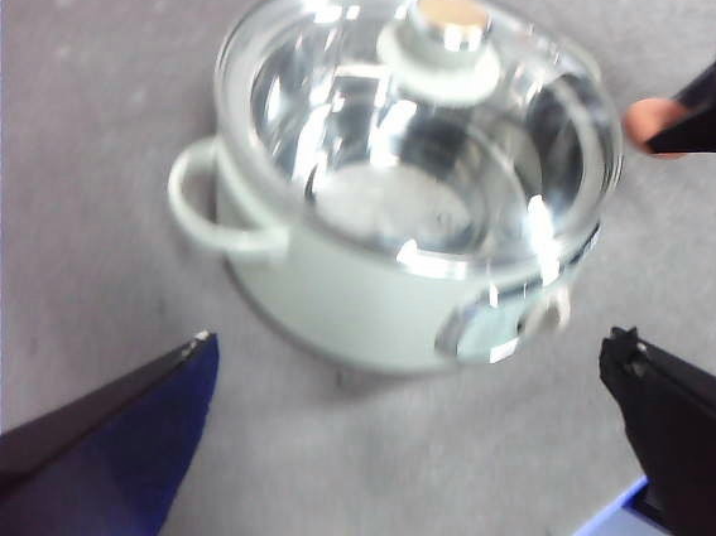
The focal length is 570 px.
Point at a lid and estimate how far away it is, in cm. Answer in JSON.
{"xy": [438, 133], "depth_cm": 44.0}
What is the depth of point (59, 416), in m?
0.092
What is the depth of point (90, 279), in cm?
37.6
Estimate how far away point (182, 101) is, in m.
0.481
